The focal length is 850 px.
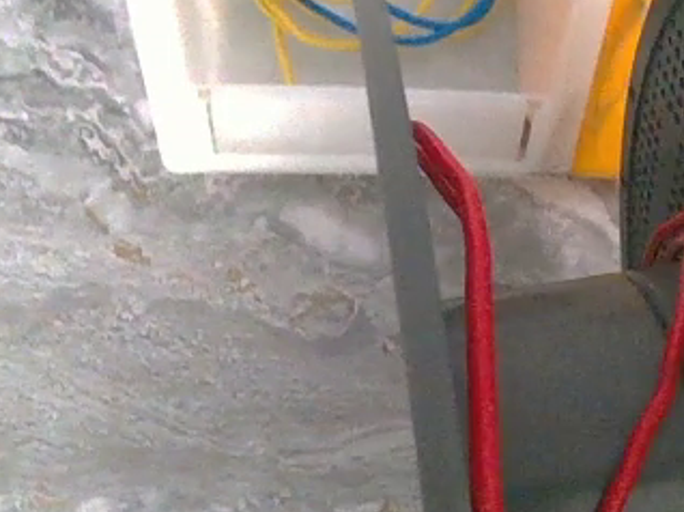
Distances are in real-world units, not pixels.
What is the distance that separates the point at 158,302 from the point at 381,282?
0.072 meters

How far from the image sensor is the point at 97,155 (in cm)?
28.5

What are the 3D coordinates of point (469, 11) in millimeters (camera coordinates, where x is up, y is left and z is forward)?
(72, -38, 249)

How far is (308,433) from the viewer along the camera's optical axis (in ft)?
0.906

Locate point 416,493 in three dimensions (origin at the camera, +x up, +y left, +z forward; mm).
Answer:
(-78, -24, 274)

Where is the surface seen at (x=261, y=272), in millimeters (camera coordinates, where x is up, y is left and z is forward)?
(-5, 25, 281)

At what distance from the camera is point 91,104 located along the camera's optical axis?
0.940 ft

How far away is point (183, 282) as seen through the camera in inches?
11.06

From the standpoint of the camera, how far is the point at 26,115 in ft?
0.939

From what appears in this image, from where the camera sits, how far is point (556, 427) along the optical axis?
0.378 feet

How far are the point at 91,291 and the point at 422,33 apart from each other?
0.132m

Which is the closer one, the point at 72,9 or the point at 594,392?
the point at 594,392

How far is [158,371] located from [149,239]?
42 mm

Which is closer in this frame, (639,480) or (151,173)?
(639,480)

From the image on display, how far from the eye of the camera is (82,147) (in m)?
0.285

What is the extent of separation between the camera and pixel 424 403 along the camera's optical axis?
0.063m

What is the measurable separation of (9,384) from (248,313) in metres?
0.076

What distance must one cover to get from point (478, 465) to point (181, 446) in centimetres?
21.4

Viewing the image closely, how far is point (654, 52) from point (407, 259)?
11.6cm

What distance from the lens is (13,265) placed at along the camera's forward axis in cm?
28.2
